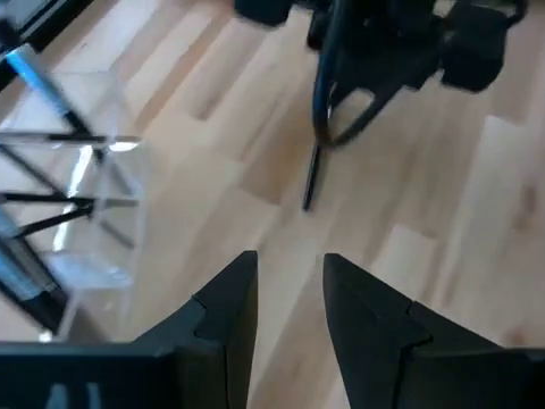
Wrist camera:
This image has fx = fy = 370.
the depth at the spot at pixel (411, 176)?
Looks like 31.1 cm.

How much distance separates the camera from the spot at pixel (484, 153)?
Close to 32.4 cm.

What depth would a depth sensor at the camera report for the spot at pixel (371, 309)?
7.2 cm, roughly.

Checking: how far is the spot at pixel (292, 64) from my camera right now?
It's roughly 35.8 cm from the lens.

